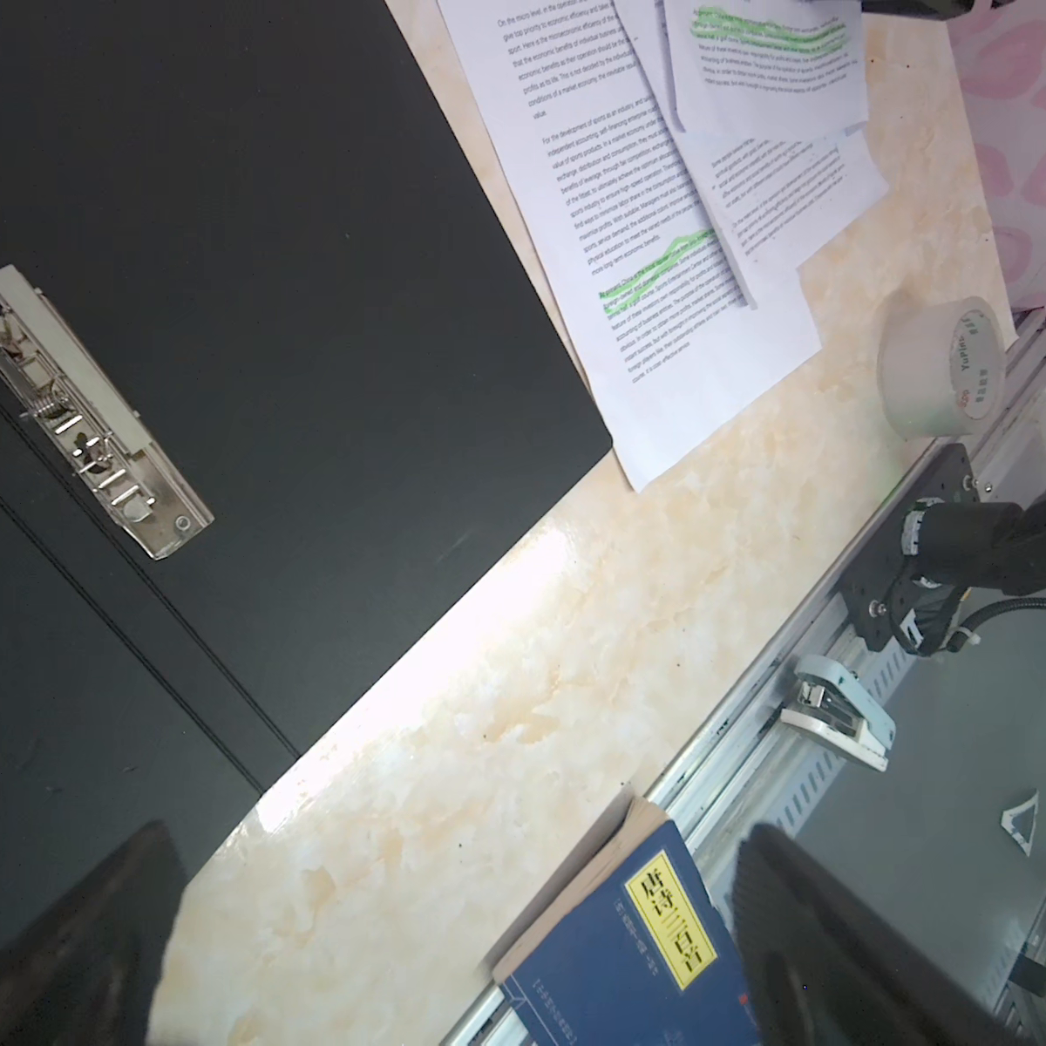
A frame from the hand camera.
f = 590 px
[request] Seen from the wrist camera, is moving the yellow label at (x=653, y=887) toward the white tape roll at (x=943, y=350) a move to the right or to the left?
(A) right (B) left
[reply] A
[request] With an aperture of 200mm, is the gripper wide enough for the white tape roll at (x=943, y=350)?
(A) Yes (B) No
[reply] A
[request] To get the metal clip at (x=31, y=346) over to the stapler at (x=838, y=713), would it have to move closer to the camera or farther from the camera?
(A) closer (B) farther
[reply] B
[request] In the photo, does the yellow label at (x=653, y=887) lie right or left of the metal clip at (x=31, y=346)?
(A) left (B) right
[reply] B
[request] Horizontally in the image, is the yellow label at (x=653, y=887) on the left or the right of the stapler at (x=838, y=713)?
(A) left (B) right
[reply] A
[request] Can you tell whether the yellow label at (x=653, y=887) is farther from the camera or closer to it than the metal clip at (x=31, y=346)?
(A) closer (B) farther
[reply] B
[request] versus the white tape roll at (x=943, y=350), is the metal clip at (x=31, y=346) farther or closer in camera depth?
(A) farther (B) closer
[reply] B
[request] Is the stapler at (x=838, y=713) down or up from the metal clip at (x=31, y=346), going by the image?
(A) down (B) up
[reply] A
